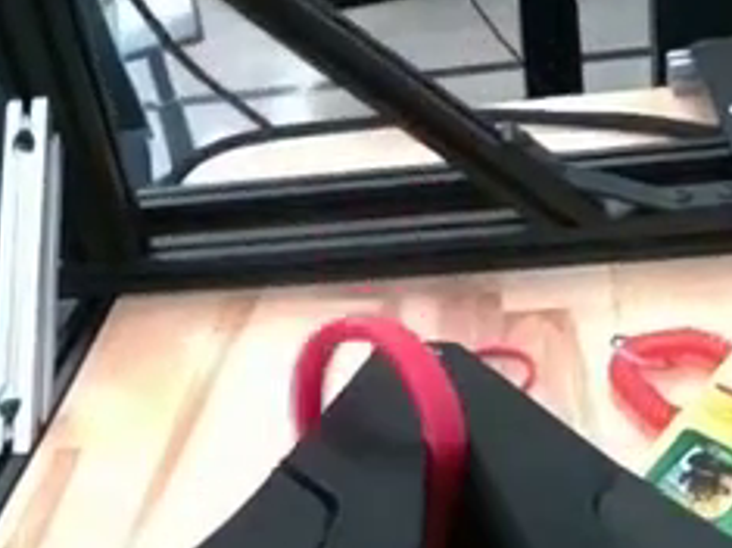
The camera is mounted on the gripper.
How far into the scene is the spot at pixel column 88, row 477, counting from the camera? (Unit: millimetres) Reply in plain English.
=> Looks like 390 mm.
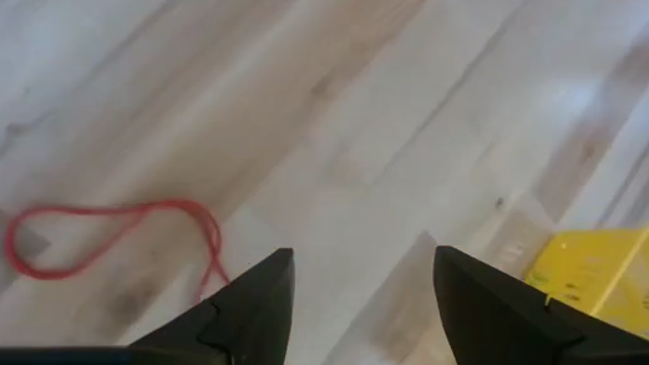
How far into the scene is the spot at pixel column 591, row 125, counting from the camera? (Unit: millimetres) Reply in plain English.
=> Looks like 281 mm.
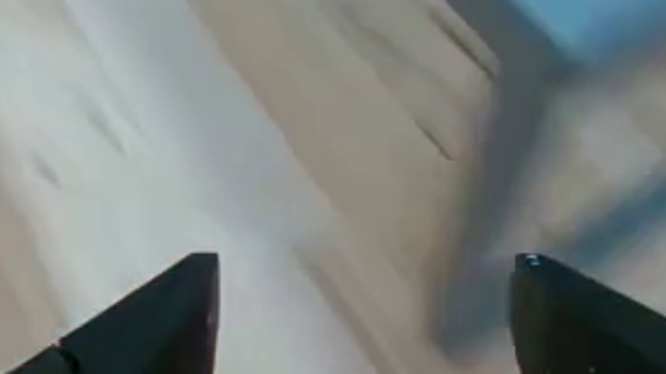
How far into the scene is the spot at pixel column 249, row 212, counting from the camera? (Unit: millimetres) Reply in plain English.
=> Looks like 263 mm.
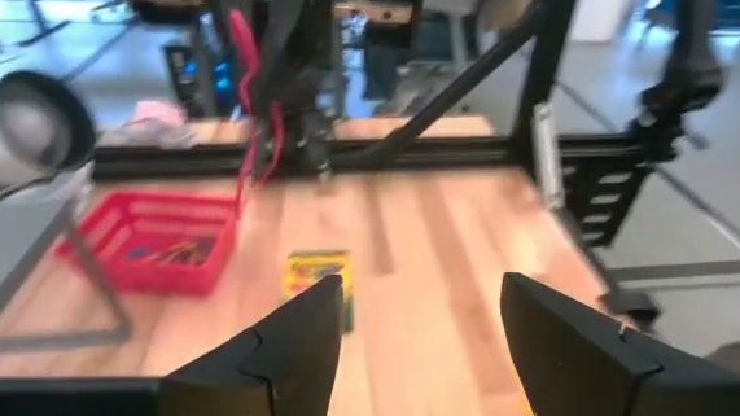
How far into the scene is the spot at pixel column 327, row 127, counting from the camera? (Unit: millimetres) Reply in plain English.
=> Looks like 633 mm.
